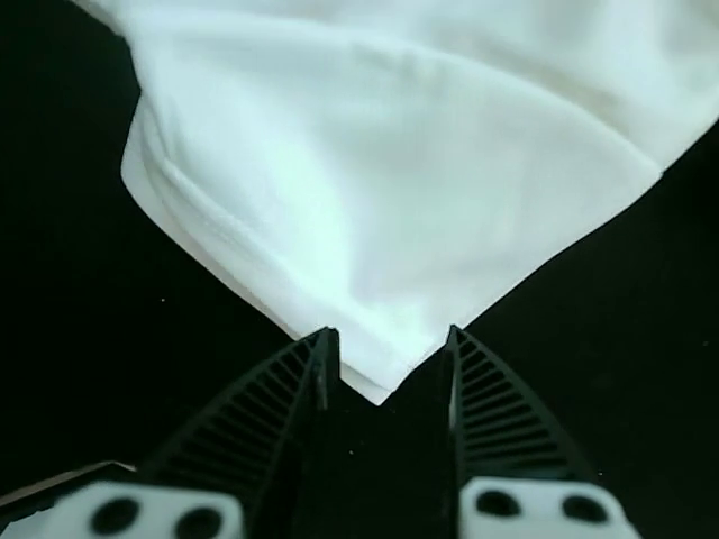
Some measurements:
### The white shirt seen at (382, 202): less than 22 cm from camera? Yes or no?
yes

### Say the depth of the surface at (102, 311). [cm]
That's 16.4 cm.

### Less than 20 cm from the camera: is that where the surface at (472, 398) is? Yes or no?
yes

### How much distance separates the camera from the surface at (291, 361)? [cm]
11.5 cm or so.

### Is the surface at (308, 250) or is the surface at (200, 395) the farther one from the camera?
I'd go with the surface at (200, 395).

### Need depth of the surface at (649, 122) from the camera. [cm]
Close to 13.9 cm.

